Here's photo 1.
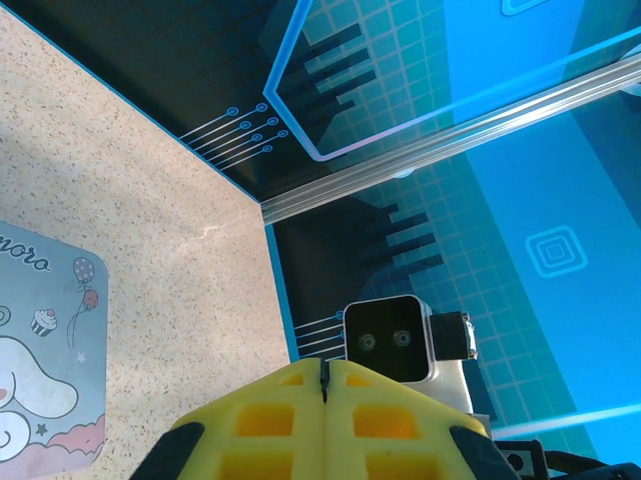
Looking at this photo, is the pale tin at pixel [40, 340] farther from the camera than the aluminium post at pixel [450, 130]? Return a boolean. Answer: false
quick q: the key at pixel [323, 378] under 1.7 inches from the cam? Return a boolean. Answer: false
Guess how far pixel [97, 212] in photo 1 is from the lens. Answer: It's 14.9 inches away.
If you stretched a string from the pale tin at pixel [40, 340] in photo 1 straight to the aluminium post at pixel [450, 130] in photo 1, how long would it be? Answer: I'd say 28.2 inches.
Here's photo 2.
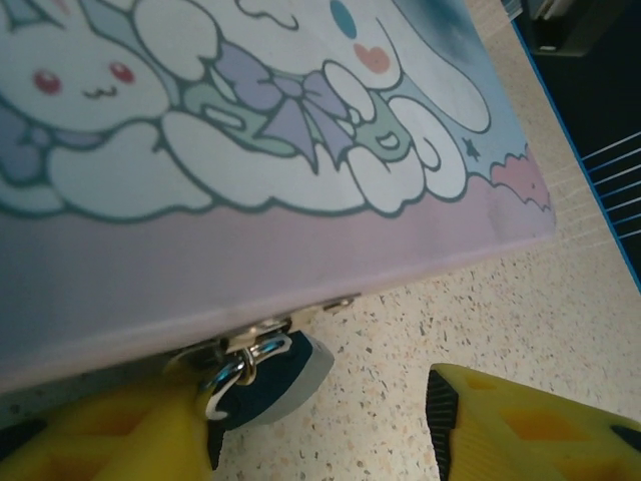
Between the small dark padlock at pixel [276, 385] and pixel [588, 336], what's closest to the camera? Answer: The small dark padlock at pixel [276, 385] is closest.
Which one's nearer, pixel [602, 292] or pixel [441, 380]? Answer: pixel [441, 380]
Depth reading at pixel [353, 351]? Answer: Close to 5.5 inches.
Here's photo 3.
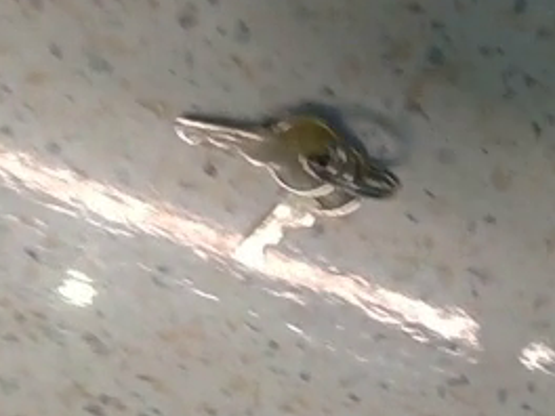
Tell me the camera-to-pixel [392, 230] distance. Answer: 5.8 inches, roughly.
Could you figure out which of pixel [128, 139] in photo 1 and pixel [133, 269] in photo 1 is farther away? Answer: That's pixel [128, 139] in photo 1.
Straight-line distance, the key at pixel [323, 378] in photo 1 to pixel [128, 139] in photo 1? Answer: Roughly 18.6 inches in a straight line.
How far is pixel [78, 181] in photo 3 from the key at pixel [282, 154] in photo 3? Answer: Close to 1.5 inches.
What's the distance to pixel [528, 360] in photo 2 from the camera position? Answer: The depth is 8.5 inches.
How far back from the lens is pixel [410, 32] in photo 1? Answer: About 20.8 inches.
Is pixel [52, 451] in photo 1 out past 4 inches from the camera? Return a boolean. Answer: true
